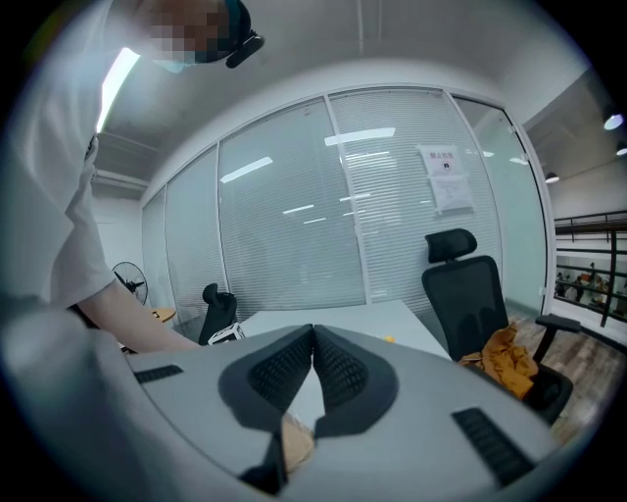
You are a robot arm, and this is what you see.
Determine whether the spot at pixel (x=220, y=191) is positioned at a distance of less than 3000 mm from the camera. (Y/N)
Y
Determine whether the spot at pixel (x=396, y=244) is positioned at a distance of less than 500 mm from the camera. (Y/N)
N
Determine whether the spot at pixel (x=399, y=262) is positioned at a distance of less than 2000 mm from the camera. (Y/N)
Y
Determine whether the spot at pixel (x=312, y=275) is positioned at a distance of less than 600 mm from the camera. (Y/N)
N
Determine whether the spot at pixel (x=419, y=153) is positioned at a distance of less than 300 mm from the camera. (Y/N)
N
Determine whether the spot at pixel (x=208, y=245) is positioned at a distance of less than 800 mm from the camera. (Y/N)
N
